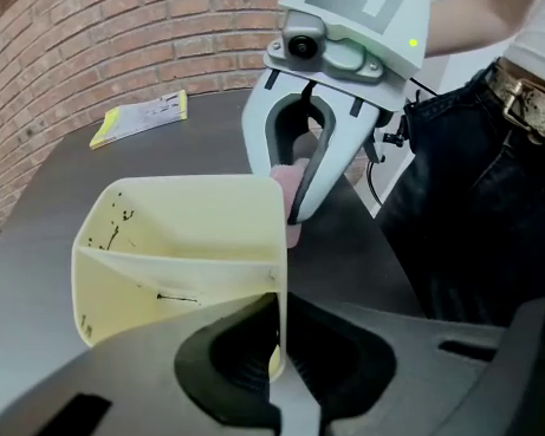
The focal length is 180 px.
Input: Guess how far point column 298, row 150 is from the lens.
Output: It's 11.6 in away.
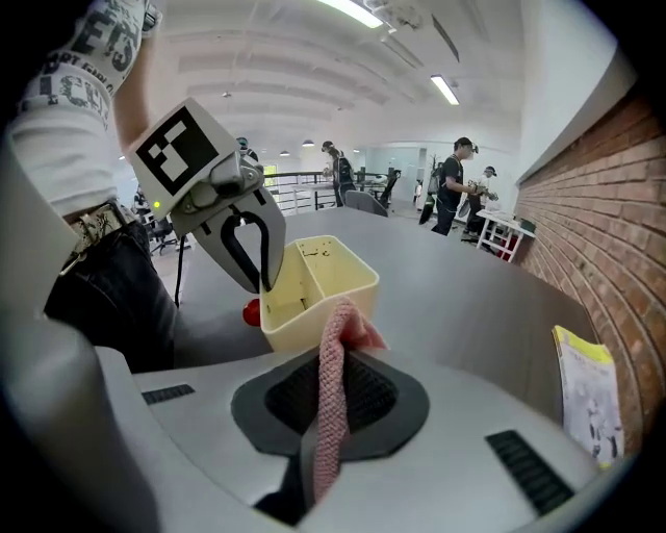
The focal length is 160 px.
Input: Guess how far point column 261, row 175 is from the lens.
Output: It's 5.1 in away.
